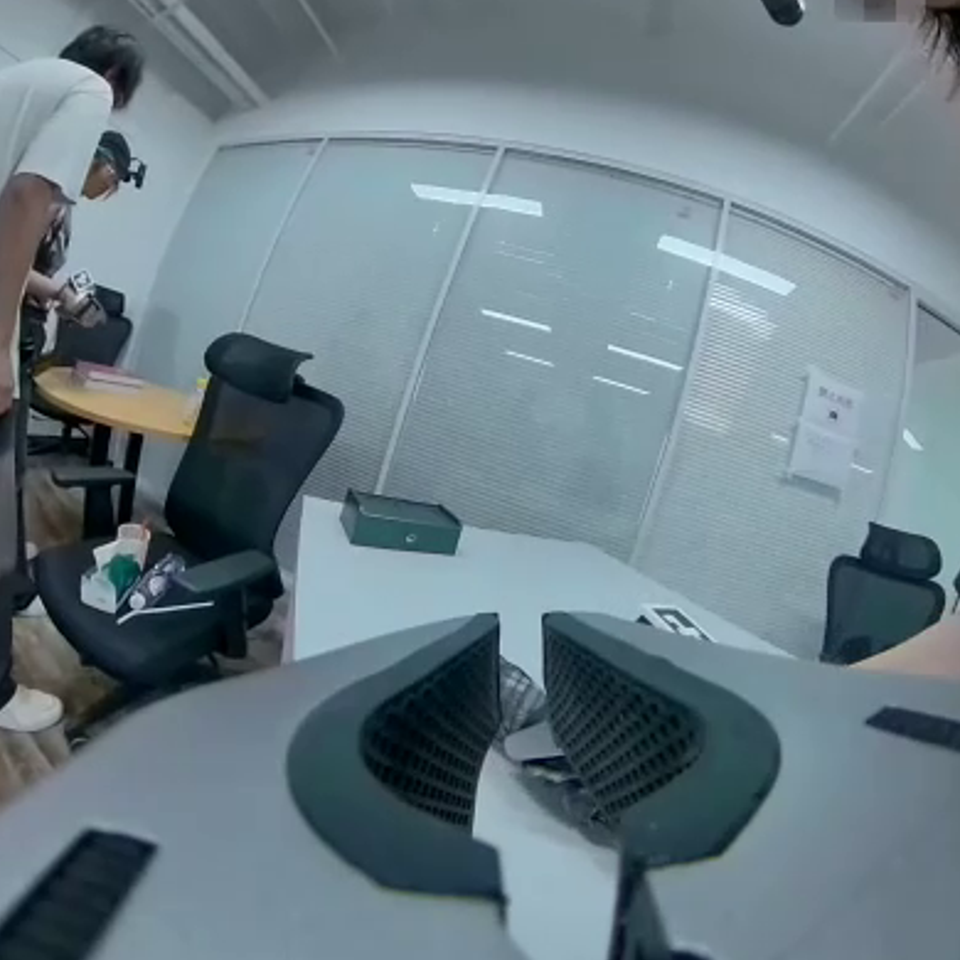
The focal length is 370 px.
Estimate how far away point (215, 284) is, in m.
1.645
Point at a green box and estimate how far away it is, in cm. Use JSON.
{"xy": [372, 518], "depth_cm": 68.1}
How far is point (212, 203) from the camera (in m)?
1.690
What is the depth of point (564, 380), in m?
1.415
